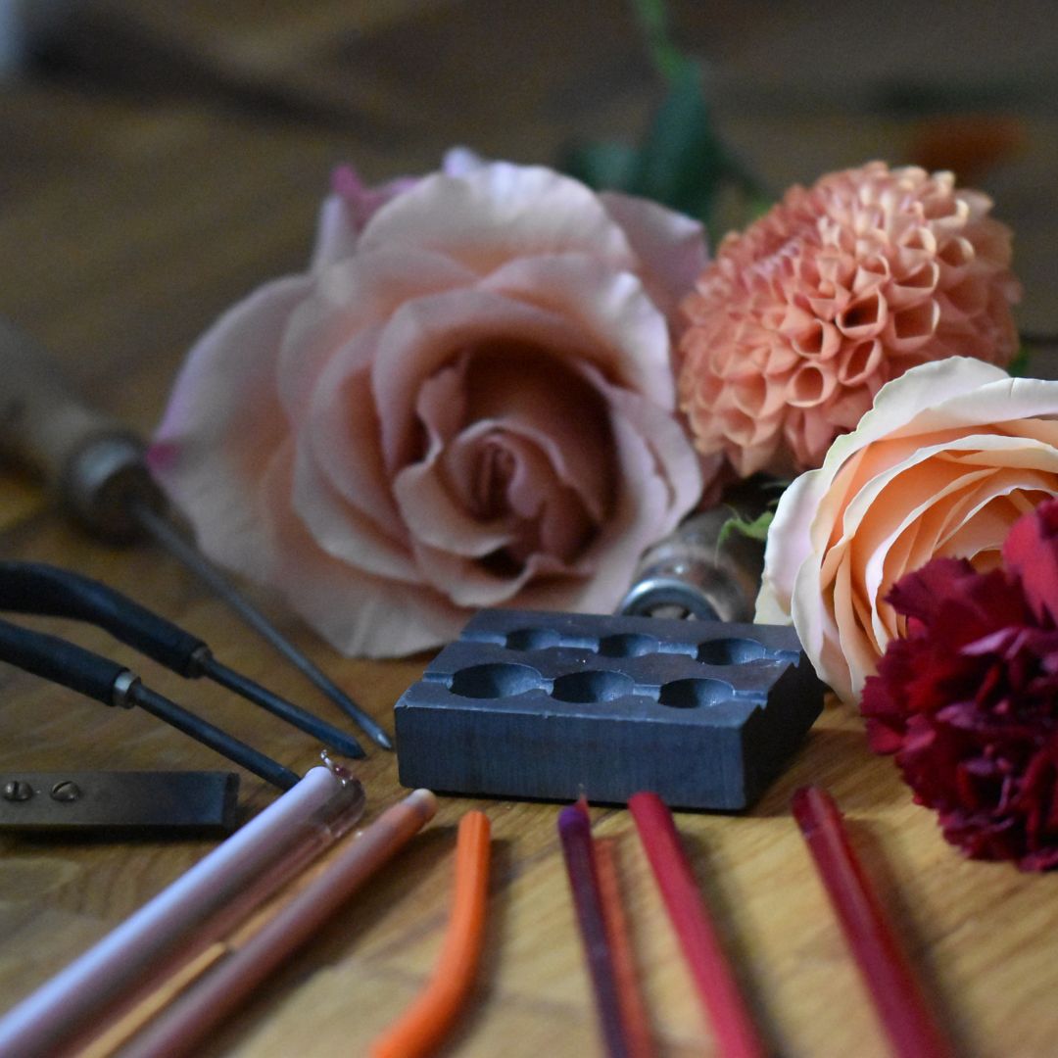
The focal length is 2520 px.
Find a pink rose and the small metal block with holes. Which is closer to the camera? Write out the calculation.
Pink rose: pixel (444, 408), depth ≈ 41.0 cm
Small metal block with holes: pixel (608, 708), depth ≈ 34.7 cm
Depths: 34.7 < 41.0
Closer to the camera: small metal block with holes
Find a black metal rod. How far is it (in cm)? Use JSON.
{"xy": [253, 616], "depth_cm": 41.7}
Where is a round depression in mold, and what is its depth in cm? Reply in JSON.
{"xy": [494, 680], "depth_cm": 36.2}
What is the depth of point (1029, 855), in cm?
32.7
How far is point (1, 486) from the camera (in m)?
0.483
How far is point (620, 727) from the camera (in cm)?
34.4
